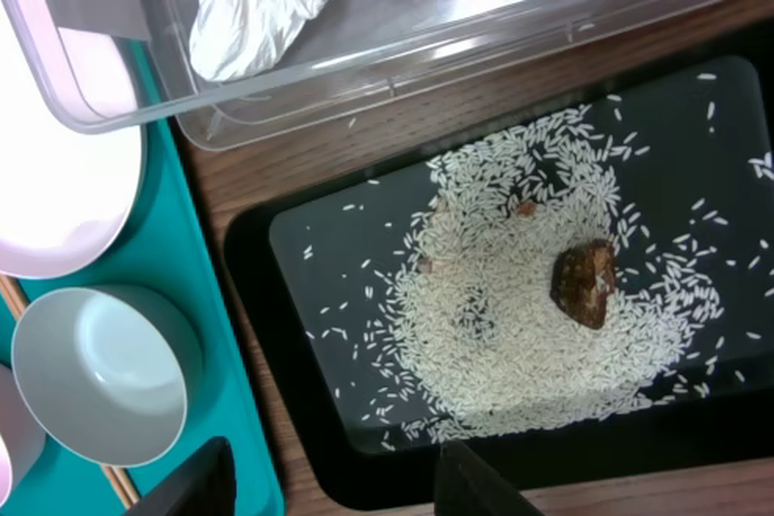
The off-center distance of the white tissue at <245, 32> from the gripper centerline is 4 cm left.
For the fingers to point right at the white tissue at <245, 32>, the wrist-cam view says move up.
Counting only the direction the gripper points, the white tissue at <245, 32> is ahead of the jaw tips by 18 cm.
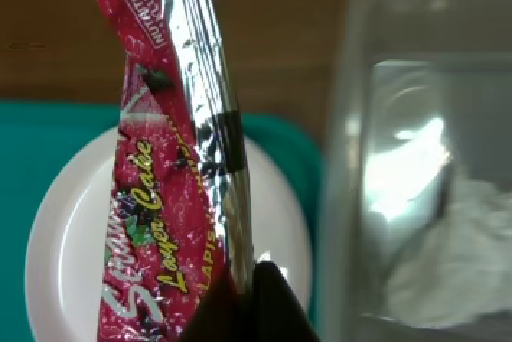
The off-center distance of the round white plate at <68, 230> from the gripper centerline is 12 cm left.
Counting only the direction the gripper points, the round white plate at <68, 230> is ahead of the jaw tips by 17 cm.
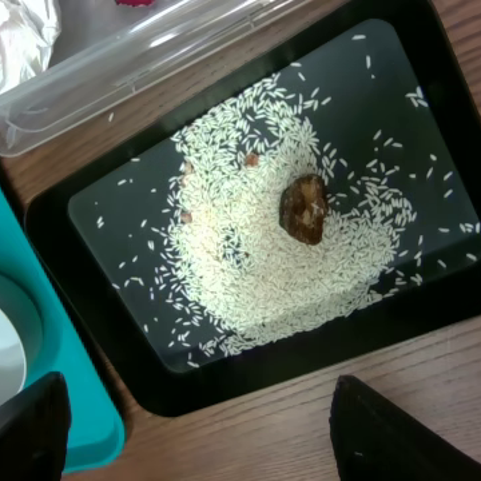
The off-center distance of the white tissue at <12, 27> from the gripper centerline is 11 cm left.
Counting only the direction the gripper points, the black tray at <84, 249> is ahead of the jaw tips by 23 cm.
